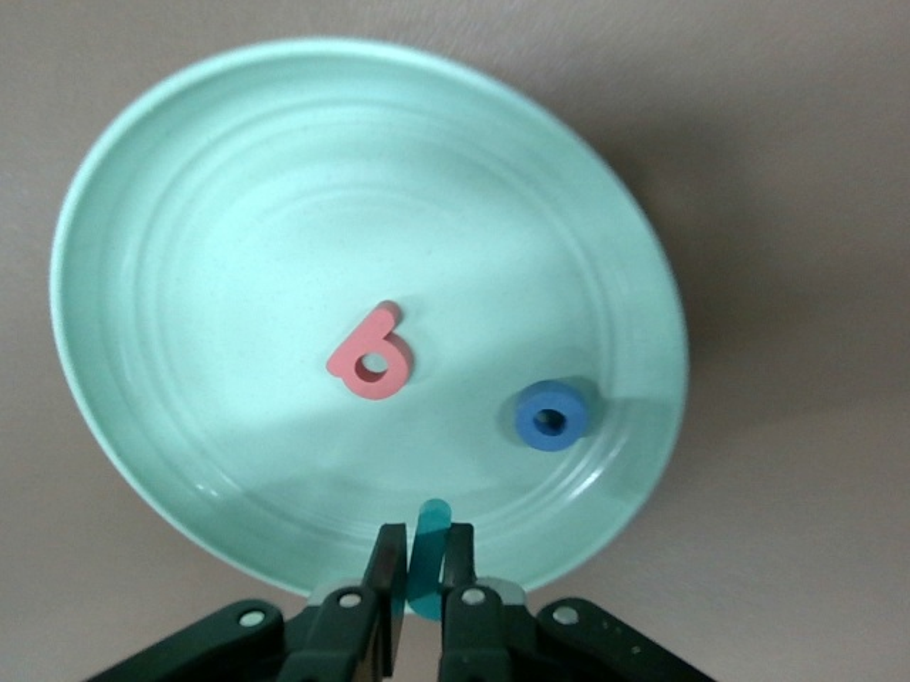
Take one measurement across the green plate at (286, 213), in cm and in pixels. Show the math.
True span ≈ 18.7 cm
Edges: (53, 325), (680, 308)
Apparent span = √((680 - 53)² + (325 - 308)²) = 627 px
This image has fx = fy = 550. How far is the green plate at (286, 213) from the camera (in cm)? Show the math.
Depth = focal length · true span / apparent span = 550 · 18.7 / 627 = 16.4 cm
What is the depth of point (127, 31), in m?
0.157
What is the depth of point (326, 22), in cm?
15.0
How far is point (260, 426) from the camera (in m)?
0.206
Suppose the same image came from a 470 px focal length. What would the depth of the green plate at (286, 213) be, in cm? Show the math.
Depth = focal length · true span / apparent span = 470 · 18.7 / 627 = 14.0 cm
